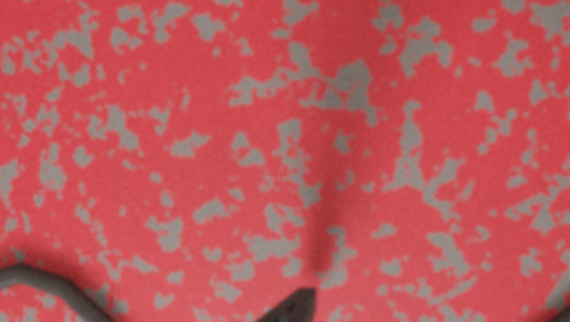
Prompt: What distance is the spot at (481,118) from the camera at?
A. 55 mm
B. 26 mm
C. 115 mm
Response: C

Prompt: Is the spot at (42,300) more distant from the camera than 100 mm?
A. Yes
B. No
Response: A

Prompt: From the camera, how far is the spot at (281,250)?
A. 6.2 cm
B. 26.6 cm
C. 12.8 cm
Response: C

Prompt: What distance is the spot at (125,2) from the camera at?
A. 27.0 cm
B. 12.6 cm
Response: B

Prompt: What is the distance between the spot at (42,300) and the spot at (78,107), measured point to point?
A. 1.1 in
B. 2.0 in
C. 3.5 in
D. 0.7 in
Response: B

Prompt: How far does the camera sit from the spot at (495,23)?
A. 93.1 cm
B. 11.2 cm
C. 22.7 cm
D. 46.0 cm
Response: B

